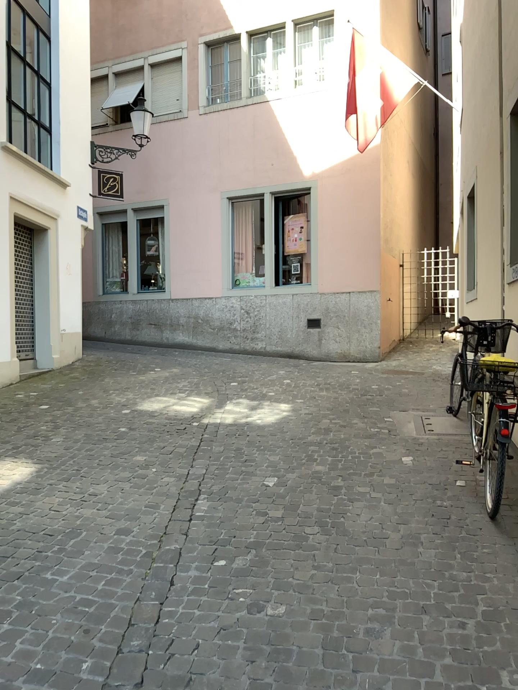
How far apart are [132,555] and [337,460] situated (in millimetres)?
1938

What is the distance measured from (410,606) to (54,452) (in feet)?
10.6

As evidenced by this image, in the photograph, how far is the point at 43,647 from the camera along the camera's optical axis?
7.50 ft

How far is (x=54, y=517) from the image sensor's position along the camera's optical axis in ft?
11.4

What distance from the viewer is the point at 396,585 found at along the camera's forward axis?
2.65 metres

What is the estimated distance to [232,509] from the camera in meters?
3.64

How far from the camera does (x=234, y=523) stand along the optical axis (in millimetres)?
3434

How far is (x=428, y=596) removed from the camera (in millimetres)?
2549

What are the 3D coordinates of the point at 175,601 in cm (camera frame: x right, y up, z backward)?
(-38, -116, -260)

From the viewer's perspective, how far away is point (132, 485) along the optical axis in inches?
160

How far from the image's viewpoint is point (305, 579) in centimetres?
273

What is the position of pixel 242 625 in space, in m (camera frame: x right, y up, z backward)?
(-0.07, -1.17, -2.39)

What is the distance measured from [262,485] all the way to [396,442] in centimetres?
143

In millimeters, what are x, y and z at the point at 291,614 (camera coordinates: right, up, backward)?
(133, -1152, -2449)

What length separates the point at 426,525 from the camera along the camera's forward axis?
10.8 ft

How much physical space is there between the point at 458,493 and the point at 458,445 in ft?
3.57
